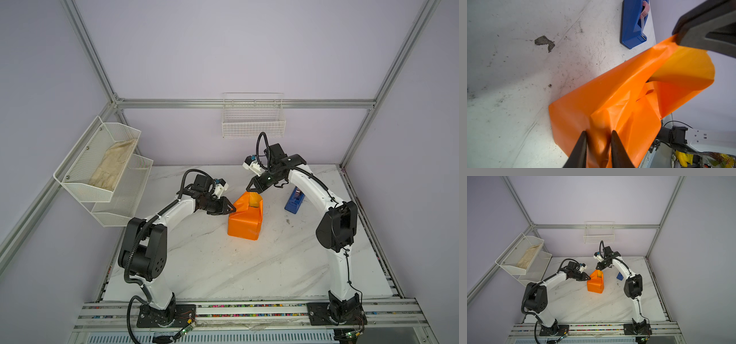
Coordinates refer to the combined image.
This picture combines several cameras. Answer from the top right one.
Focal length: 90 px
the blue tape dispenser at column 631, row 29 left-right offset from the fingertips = Right: 10 cm
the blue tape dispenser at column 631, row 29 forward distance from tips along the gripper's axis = 27 cm
